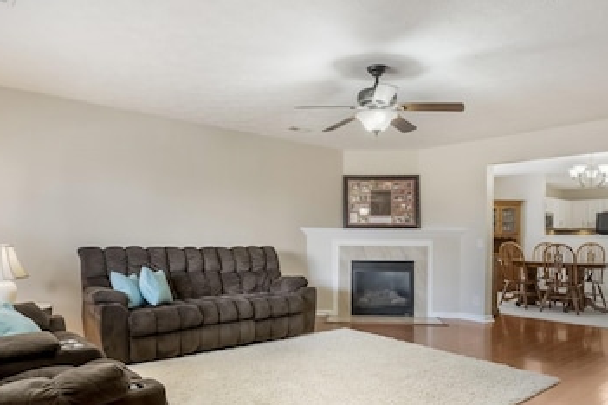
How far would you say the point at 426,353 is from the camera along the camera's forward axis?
4051 mm

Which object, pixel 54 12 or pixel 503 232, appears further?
pixel 503 232

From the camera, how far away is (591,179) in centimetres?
679

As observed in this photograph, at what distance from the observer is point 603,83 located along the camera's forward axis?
3.76 meters

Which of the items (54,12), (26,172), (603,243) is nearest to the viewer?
(54,12)

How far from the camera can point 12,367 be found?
216cm

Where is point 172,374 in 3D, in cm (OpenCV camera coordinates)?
(-102, 134, 342)

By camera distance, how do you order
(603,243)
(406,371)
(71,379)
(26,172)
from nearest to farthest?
(71,379) < (406,371) < (26,172) < (603,243)

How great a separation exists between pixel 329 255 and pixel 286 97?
263 centimetres

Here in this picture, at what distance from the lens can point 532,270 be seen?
23.1 feet

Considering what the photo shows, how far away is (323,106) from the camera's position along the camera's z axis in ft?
13.4

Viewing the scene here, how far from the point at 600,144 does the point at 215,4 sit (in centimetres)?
432

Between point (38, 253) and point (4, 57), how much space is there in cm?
174

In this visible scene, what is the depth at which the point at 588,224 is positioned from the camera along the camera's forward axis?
10.4 metres

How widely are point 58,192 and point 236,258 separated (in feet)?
6.25

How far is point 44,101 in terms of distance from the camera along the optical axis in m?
4.35

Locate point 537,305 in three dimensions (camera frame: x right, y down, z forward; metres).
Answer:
(3.71, 1.65, 7.04)

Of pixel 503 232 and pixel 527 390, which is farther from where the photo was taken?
pixel 503 232

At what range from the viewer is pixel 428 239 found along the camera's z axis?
6171 millimetres

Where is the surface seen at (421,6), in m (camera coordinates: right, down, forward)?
(0.65, -1.06, 2.58)

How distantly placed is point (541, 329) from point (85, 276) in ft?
16.7

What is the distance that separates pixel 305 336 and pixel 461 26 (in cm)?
327

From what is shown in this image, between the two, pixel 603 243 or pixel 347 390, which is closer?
pixel 347 390
